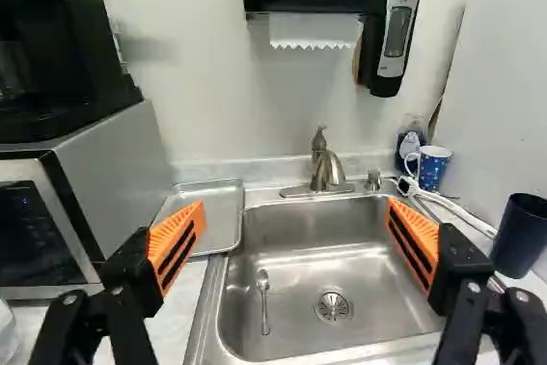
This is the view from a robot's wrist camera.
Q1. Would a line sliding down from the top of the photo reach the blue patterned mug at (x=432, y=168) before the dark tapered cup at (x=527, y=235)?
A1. yes

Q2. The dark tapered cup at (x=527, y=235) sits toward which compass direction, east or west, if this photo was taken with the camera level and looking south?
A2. west

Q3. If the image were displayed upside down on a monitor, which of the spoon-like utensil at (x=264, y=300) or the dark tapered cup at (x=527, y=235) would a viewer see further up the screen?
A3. the spoon-like utensil

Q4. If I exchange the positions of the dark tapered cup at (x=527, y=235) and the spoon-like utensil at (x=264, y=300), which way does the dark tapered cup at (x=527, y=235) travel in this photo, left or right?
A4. left

